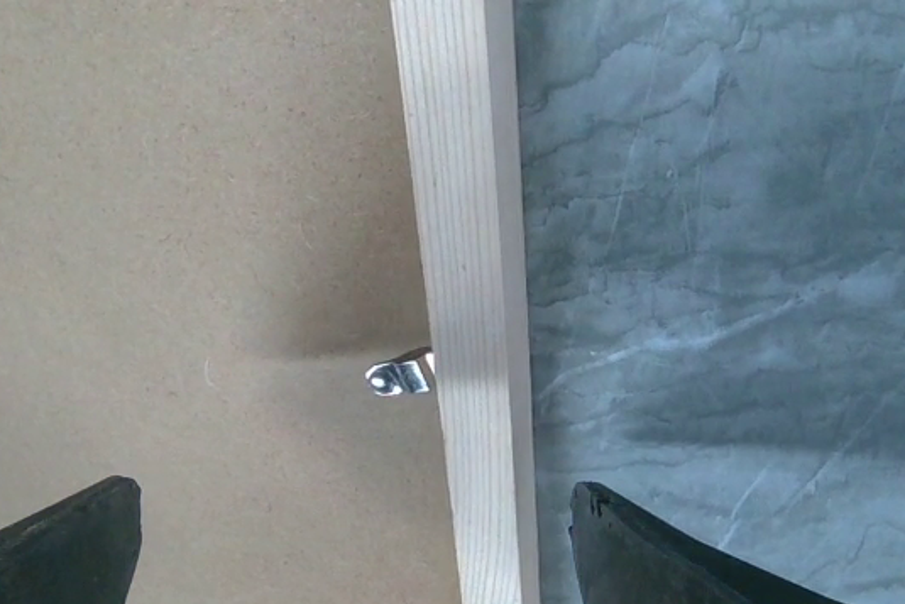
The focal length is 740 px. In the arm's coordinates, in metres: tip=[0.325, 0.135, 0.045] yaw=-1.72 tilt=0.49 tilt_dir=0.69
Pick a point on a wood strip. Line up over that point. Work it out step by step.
Wood strip: at (454, 34)
Spot straight below the gripper: (404, 419)
Gap right in the image ≈ 0.011 m
Gap up in the image ≈ 0.083 m
Image right, in the arm's axes = (cos(yaw), sin(yaw)) = (cos(-1.72), sin(-1.72)) = (-0.149, -0.989)
Image up, in the arm's axes = (-sin(yaw), cos(yaw)) = (0.989, -0.149)
Move = gap right × image right + gap up × image up = 0.011 × (-0.149, -0.989) + 0.083 × (0.989, -0.149) = (0.080, -0.023) m
Goal = tip + move = (0.325, 0.135) + (0.080, -0.023) = (0.405, 0.112) m
Length of the move = √(0.080² + (-0.023)²) = 0.083 m
Lined up before the move (within 0.02 m)? 0.083 ≥ 0.02, so no
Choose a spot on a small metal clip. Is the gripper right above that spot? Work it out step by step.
Small metal clip: at (405, 376)
Spot straight below the gripper: (404, 419)
Gap right in the image ≈ 0.001 m
Gap up in the image ≈ 0.012 m
Image right, in the arm's axes = (cos(yaw), sin(yaw)) = (cos(-1.72), sin(-1.72)) = (-0.149, -0.989)
Image up, in the arm's axes = (-sin(yaw), cos(yaw)) = (0.989, -0.149)
Move = gap right × image right + gap up × image up = 0.001 × (-0.149, -0.989) + 0.012 × (0.989, -0.149) = (0.012, -0.003) m
Goal = tip + move = (0.325, 0.135) + (0.012, -0.003) = (0.337, 0.132) m
Length of the move = √(0.012² + (-0.003)²) = 0.012 m
Lined up (within 0.02 m)? 0.012 < 0.02, so yes
